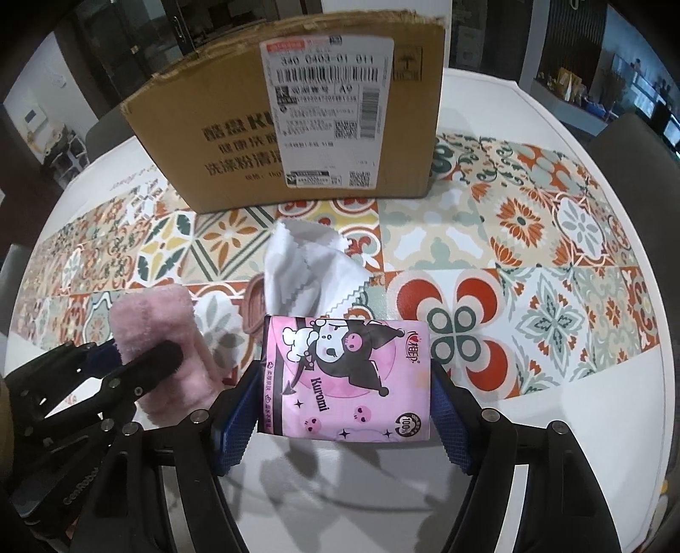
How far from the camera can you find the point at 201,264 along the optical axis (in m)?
0.212

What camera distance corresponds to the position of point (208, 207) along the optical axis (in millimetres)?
227

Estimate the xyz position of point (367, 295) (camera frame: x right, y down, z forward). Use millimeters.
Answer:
(17, 1, 183)

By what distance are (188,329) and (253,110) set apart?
143 mm

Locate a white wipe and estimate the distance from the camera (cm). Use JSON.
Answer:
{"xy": [298, 268], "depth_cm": 15.7}

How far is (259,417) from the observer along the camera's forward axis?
0.307 feet

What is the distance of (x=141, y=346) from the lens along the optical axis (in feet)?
0.347

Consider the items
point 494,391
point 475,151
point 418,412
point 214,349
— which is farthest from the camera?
point 475,151

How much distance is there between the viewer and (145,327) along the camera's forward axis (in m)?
0.107

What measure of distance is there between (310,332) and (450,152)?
254mm

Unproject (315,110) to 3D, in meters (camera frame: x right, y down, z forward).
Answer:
(-0.018, -0.116, 0.137)

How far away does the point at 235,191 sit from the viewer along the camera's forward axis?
8.15 inches

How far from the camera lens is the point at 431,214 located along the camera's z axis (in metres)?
0.207

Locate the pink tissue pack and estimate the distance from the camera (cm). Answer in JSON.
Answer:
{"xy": [347, 379], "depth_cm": 9.6}

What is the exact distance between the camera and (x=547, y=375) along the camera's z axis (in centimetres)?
14.2

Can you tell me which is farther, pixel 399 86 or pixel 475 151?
pixel 475 151

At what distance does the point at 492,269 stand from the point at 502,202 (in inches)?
3.20

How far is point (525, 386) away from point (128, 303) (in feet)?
0.817

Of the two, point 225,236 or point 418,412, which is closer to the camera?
point 418,412

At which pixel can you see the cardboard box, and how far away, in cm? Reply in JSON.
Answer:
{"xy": [298, 141], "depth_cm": 16.1}
